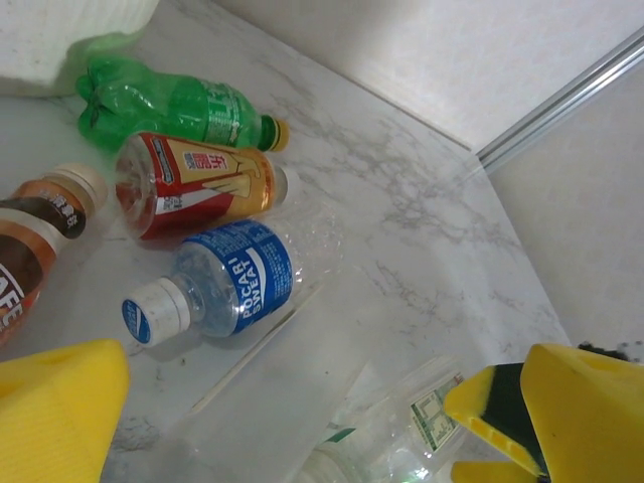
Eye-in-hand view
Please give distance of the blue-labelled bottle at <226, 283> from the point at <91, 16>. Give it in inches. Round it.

Around 7 in.

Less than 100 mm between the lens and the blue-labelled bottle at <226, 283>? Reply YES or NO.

NO.

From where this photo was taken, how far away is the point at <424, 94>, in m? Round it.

Close to 0.67 m.

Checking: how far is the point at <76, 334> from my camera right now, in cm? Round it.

Maybe 21 cm.

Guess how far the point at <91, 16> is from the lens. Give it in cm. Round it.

Estimated at 23 cm.

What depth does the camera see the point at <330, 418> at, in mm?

Close to 275 mm.

